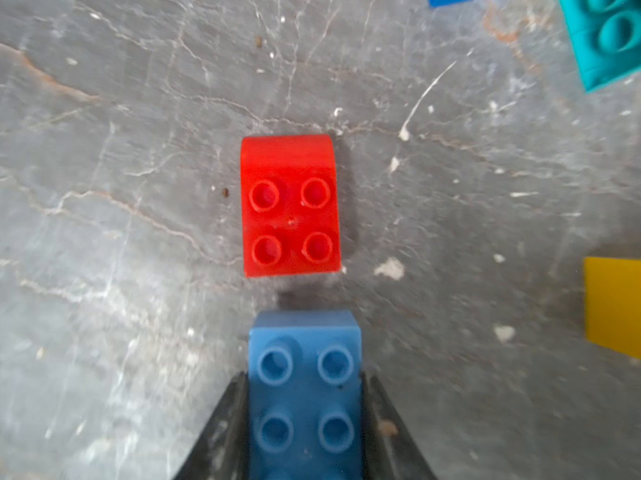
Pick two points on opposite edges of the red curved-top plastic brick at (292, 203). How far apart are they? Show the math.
True size ≈ 3.0 cm
Edge pixels: (242, 207), (337, 201)
Apparent size = √((337 - 242)² + (207 - 201)²) = 95 px
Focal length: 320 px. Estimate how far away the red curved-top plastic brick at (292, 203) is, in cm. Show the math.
Depth = focal length × true size / apparent size = 320 × 3.0 / 95 = 10.1 cm
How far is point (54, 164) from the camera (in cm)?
11.6
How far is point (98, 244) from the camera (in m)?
0.12
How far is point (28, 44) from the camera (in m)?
0.12
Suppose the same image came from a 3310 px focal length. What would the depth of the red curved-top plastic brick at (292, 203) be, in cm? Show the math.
Depth = focal length × true size / apparent size = 3310 × 3.0 / 95 = 104.5 cm
